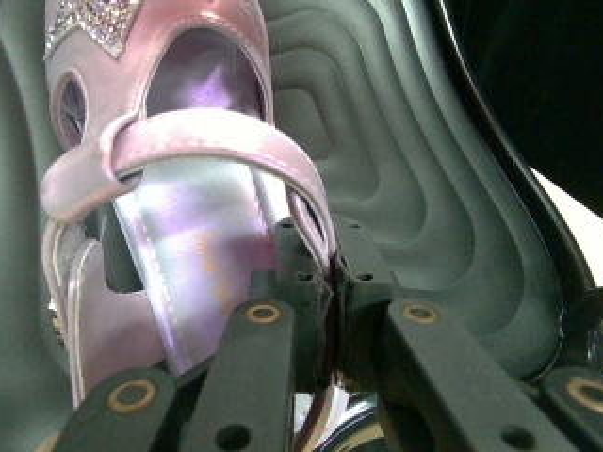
- camera proximity point (596, 430) vs point (31, 48): Point (596, 430)
- camera proximity point (155, 149) vs point (247, 420): Point (247, 420)
- camera proximity point (123, 415) vs point (392, 387): Point (123, 415)
- depth at point (468, 387): 58 mm
- point (468, 387)–point (247, 420) distance: 31 mm
